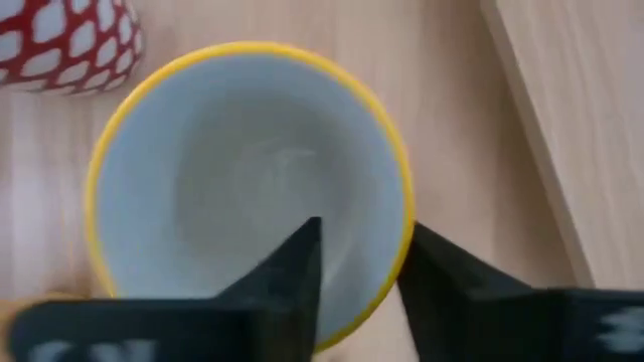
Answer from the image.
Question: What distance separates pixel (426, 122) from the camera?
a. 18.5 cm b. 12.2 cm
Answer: a

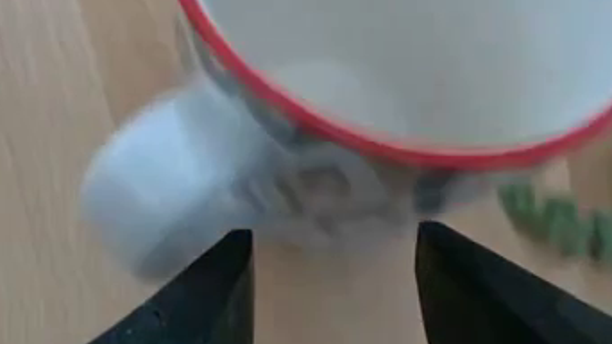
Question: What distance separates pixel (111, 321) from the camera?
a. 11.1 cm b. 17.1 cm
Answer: b

